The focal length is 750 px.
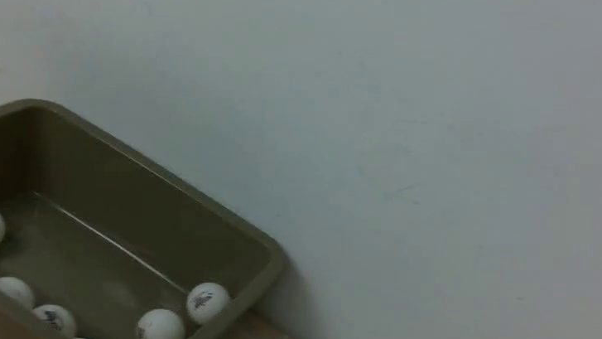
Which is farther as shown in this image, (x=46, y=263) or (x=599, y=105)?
(x=46, y=263)

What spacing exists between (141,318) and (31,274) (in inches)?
4.56

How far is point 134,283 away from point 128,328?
0.187 ft

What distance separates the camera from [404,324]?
652 millimetres

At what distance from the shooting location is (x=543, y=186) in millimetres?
544

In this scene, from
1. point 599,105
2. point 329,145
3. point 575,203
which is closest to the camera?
point 599,105

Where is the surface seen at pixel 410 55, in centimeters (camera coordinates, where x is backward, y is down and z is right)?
(-55.4, -8.3, 8.0)

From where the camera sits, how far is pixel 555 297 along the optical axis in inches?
22.62

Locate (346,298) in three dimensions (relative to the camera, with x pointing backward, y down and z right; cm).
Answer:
(-67.2, 11.7, 4.1)

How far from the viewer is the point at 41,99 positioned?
75.4cm

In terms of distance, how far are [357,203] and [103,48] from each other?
270 millimetres

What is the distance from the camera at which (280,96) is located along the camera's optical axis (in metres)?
0.624

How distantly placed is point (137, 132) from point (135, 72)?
0.060 meters

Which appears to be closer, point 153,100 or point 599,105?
point 599,105

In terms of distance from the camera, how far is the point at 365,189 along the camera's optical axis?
0.619 metres

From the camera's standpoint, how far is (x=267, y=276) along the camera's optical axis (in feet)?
2.083

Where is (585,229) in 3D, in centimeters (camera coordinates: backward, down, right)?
(-54.2, 4.3, 20.7)

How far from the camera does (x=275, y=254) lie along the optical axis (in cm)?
66.1

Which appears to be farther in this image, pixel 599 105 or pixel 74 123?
pixel 74 123

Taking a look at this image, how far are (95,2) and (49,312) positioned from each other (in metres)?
0.271

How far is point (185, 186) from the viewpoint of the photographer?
0.697 m

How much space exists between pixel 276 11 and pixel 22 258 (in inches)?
12.66

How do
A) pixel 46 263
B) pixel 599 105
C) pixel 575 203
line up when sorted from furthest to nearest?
pixel 46 263, pixel 575 203, pixel 599 105
